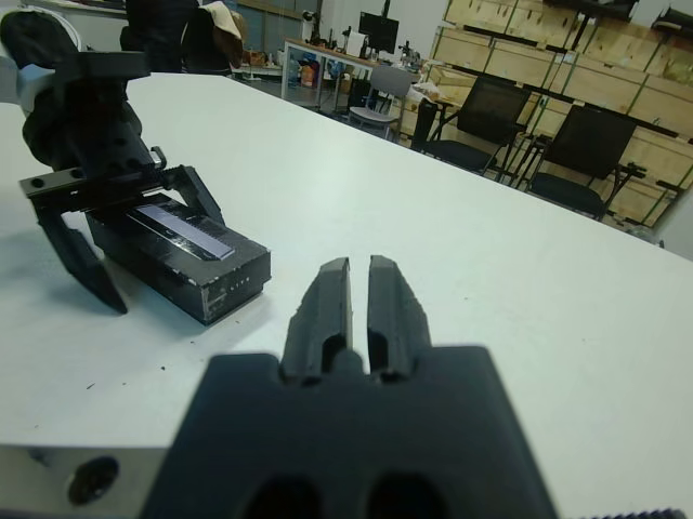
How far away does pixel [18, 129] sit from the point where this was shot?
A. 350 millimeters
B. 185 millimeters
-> A. 350 millimeters
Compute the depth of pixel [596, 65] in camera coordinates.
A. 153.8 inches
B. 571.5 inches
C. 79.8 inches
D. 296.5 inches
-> C. 79.8 inches
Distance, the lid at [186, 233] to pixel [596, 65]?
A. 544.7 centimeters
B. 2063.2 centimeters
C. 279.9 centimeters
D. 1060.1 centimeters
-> C. 279.9 centimeters
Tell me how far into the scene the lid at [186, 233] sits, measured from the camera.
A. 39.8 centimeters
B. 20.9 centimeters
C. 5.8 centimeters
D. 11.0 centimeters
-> B. 20.9 centimeters
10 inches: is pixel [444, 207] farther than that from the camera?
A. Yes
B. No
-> A. Yes
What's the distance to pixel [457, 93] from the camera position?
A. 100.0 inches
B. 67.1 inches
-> A. 100.0 inches
